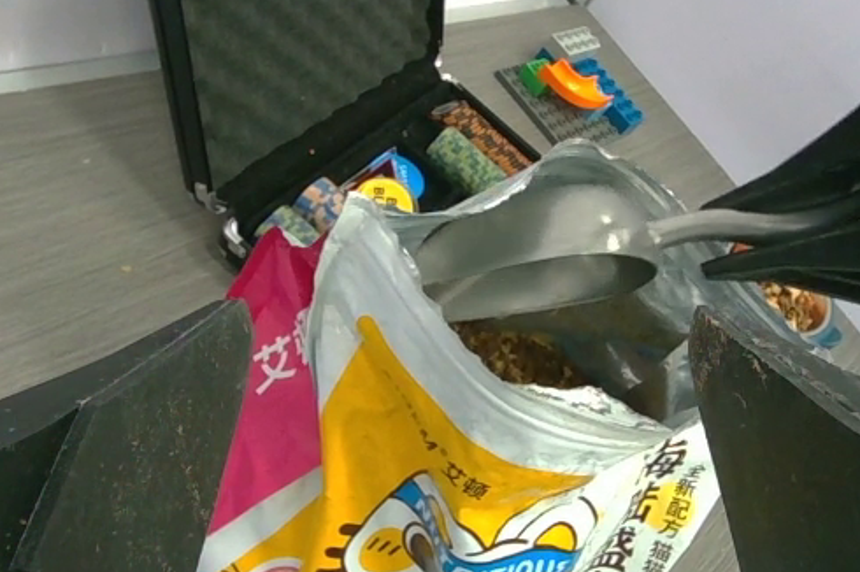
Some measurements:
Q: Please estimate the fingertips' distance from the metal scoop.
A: From the end effector fingertips to the metal scoop it is 15.6 cm.
